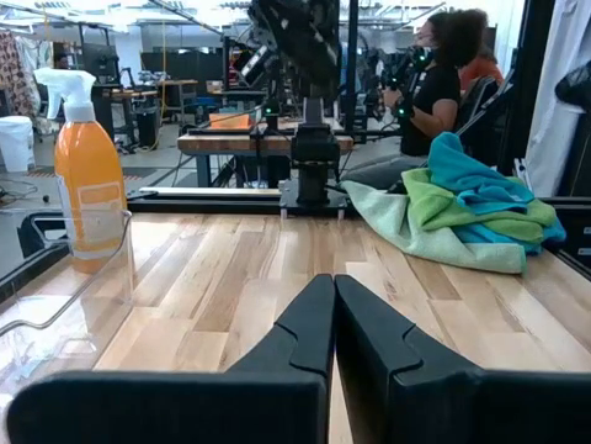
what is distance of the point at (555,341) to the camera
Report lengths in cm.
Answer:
39.5cm
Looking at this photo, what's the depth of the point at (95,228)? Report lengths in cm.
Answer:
52.2cm
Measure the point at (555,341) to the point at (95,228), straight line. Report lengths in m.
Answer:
0.551m
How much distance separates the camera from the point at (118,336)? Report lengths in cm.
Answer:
40.7cm
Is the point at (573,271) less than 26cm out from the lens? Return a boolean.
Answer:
False
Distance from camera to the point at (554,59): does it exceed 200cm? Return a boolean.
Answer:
True
